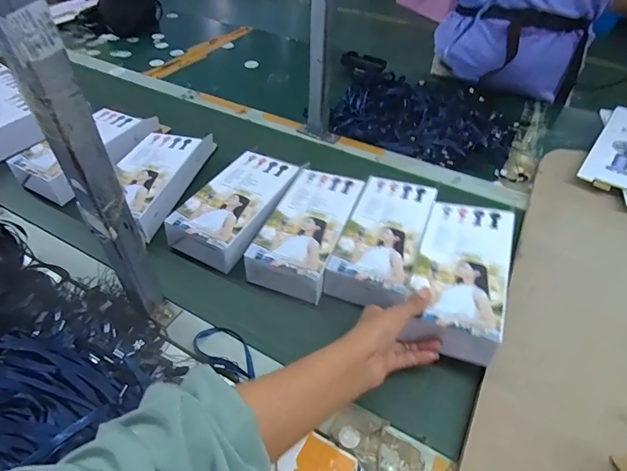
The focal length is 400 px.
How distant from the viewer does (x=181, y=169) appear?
1.989 feet

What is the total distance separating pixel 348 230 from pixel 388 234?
0.167 ft

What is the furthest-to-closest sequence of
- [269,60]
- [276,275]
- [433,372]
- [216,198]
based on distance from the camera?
[269,60] → [216,198] → [276,275] → [433,372]

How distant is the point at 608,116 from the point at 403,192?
0.50 meters

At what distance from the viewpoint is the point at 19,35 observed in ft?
0.83

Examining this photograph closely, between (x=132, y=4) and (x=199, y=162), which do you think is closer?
(x=199, y=162)

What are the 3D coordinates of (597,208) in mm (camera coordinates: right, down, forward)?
(418, -40, 598)

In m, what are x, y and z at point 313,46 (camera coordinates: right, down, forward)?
(0.000, -0.302, 0.640)

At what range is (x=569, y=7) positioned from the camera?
74.0 centimetres

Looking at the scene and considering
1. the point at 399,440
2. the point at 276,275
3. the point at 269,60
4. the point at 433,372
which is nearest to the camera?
the point at 399,440

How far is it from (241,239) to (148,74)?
607 mm

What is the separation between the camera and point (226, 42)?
3.434 feet

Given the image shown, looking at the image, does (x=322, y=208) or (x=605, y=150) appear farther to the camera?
(x=605, y=150)

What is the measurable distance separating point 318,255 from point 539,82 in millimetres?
676

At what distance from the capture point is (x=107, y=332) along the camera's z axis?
0.43 m

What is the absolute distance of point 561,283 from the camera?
1.765 ft

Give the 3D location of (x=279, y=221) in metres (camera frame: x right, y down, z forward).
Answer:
(-0.044, -0.018, 0.521)

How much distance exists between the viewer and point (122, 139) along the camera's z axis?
2.145ft

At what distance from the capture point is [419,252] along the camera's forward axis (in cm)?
47.5

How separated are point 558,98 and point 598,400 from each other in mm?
664

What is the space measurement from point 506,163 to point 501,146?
0.185 ft

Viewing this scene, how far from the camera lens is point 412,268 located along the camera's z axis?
471 mm

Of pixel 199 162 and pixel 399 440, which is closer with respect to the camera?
pixel 399 440
